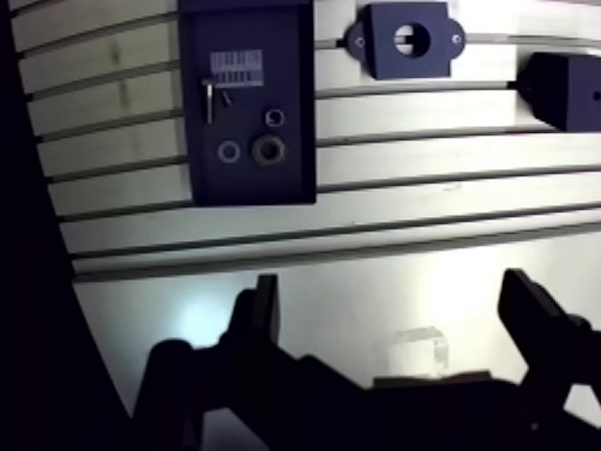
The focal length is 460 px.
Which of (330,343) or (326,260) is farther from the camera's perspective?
(330,343)

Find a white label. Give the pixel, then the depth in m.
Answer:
(239, 67), 0.425 m

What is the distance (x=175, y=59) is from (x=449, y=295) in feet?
1.328

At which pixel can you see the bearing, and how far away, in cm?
[270,150], 45.7 cm

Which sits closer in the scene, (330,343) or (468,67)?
(468,67)

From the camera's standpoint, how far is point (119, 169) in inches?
18.91

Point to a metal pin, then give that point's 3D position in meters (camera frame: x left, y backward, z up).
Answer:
[209,95], at (0.088, -0.425, 0.125)

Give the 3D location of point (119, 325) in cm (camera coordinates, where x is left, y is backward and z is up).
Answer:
(23.0, -54.3, -12.6)

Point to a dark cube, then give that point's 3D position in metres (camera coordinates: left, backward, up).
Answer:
[574, 89], at (-0.258, -0.367, 0.130)

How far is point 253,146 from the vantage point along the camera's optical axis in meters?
0.449

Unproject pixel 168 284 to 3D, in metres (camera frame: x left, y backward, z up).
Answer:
(0.153, -0.517, -0.069)

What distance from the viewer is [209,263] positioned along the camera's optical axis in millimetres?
520

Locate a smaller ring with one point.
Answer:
(274, 118)

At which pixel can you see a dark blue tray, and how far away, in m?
[208,184], 0.474 m

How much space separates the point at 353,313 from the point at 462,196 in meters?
0.187

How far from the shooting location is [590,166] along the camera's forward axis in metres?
0.474

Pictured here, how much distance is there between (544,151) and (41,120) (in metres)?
0.566

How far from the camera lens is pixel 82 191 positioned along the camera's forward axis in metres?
0.484

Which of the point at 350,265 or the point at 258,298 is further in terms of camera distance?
the point at 350,265

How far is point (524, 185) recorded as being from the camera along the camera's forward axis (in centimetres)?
48.2

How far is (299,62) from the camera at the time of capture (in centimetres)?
42.4

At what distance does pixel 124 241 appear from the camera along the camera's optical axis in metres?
0.510

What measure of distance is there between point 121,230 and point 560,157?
515mm
